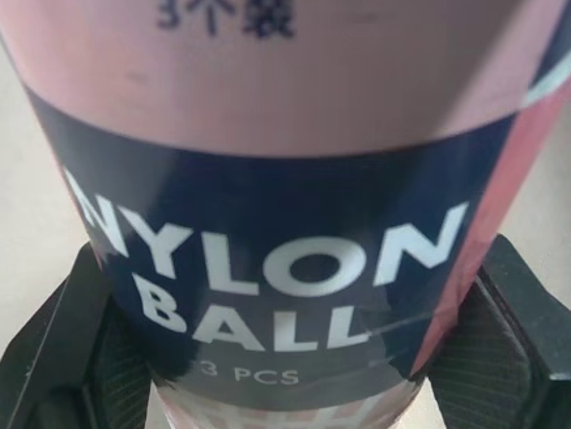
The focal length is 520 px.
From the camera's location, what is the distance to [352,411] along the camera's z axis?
0.07 metres

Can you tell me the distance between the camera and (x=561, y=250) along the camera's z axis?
136 millimetres

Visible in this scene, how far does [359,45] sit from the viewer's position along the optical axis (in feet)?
0.13

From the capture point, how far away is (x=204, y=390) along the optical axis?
6.6 cm

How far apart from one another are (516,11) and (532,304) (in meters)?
0.04

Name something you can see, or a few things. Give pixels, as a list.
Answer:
- tube [301, 158]

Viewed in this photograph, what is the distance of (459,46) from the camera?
4.3 cm

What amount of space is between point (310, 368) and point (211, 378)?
0.50 inches

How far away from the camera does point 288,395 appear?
0.06 metres

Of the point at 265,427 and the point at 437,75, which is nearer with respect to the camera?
the point at 437,75

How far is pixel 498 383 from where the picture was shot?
0.07 meters

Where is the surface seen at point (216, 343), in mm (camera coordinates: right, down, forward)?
(-8, 14, 58)

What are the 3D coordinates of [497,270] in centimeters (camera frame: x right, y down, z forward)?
(2.7, 0.7, 6.9)

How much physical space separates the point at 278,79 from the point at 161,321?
0.03m

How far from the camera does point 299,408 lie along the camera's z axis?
67mm

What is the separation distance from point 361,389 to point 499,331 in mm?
18

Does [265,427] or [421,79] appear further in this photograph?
[265,427]
